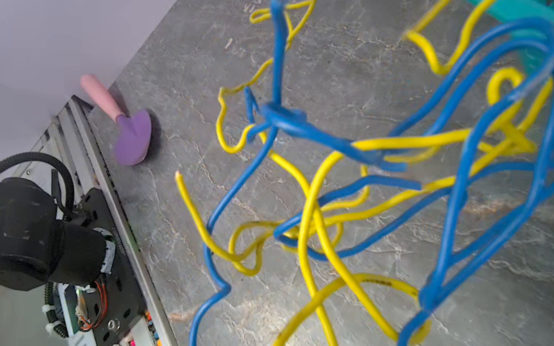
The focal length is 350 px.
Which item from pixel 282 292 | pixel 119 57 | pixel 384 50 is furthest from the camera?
pixel 119 57

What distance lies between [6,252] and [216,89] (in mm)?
261

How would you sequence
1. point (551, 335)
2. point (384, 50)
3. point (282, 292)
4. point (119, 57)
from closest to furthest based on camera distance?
1. point (551, 335)
2. point (282, 292)
3. point (384, 50)
4. point (119, 57)

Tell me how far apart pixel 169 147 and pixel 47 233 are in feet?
0.528

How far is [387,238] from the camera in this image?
0.871ft

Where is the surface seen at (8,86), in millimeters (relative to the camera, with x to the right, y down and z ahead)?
(-414, -123, 543)

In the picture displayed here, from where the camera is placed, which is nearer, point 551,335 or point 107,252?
point 551,335

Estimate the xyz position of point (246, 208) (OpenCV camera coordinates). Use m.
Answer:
(-0.030, 0.033, 0.342)

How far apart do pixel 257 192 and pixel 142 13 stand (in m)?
0.386

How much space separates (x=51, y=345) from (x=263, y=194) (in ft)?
1.076

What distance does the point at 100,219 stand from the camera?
0.440m

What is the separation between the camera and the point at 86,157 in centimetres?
52.2

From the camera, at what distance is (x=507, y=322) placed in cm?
21.2

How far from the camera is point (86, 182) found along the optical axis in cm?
49.9

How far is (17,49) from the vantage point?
520 mm

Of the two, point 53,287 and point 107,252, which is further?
point 53,287

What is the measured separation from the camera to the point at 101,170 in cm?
49.1

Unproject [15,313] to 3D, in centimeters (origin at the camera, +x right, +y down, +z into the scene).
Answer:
(-36.5, 18.5, 47.3)

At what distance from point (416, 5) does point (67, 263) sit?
41.3cm

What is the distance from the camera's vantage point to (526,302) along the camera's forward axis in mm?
211

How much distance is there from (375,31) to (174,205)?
10.43 inches

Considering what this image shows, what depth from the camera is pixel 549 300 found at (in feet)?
0.677

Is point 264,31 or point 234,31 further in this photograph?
point 234,31
